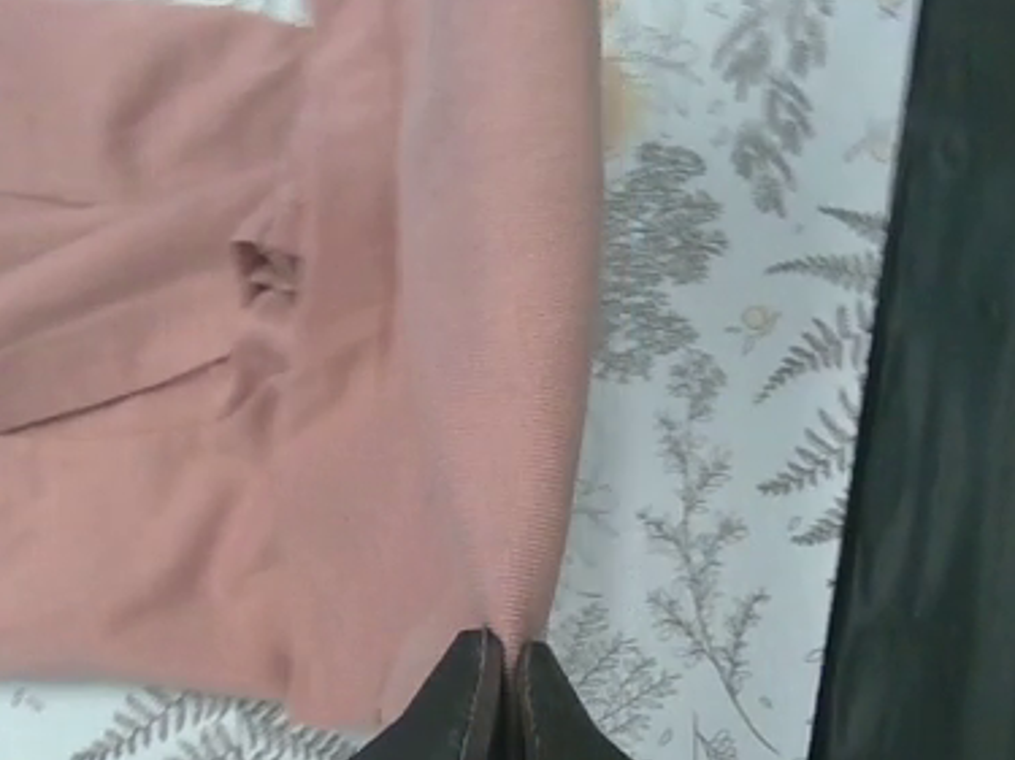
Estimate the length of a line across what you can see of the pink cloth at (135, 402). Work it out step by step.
Physical span ≈ 21.6 cm
Edge pixels: (135, 4), (135, 680)
Span in pixels = 680 - 4 = 676 px
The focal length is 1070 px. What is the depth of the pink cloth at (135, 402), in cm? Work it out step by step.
Distance = focal length * physical span / span in pixels = 1070 * 21.6 / 676 = 34.2 cm
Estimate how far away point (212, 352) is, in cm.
32.7
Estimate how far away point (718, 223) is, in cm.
34.8
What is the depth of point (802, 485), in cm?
34.4
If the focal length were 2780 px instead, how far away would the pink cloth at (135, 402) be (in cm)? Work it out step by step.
Distance = focal length * physical span / span in pixels = 2780 * 21.6 / 676 = 88.8 cm
